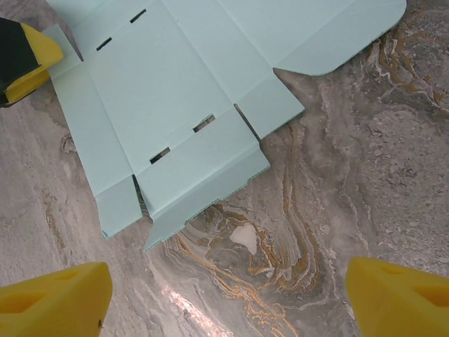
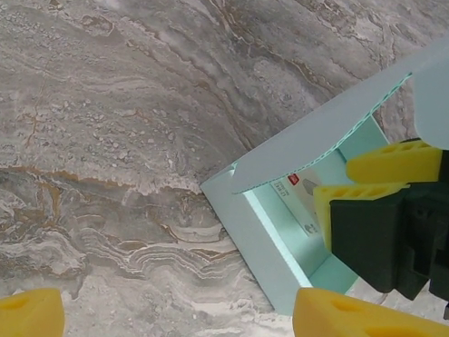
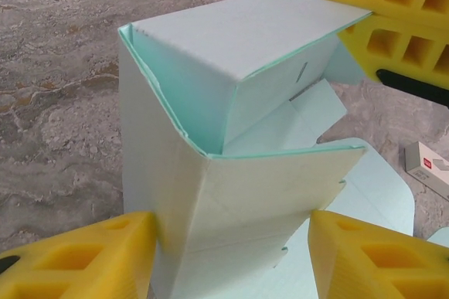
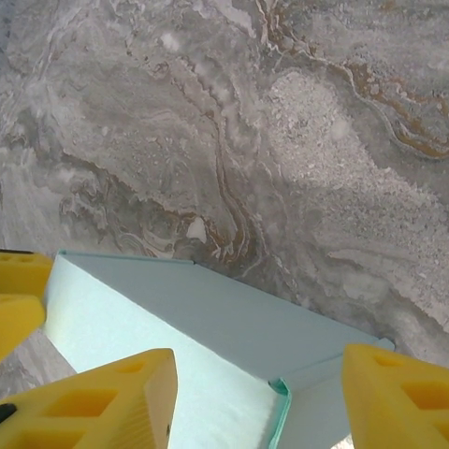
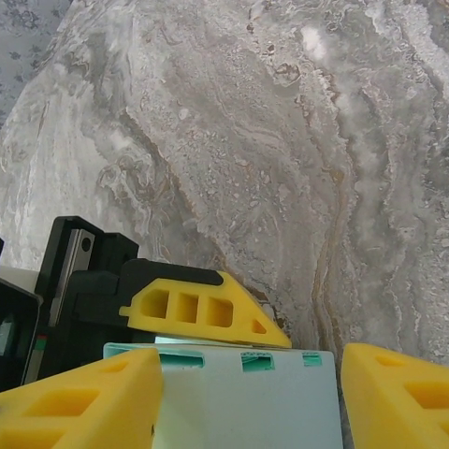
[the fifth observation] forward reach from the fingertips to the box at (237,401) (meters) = 0.008
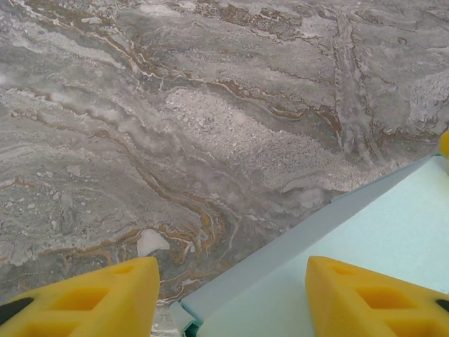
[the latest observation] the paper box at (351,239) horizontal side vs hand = right
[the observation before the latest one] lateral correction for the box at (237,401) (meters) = 0.004 to the left
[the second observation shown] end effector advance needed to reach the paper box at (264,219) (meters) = 0.106
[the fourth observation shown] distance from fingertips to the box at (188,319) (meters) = 0.059
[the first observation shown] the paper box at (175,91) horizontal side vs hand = left
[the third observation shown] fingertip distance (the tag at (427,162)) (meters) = 0.245
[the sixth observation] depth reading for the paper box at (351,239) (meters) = 0.112
